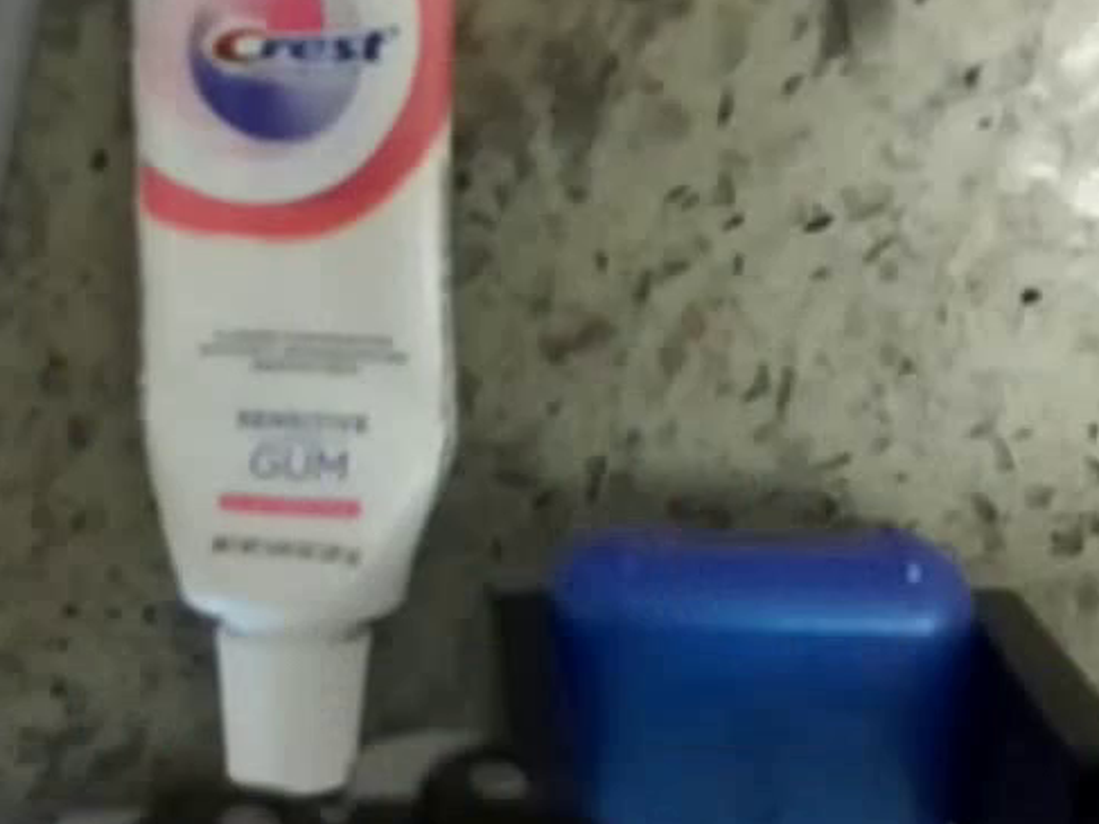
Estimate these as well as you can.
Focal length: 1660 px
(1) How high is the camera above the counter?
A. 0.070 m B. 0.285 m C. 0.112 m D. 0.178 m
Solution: D
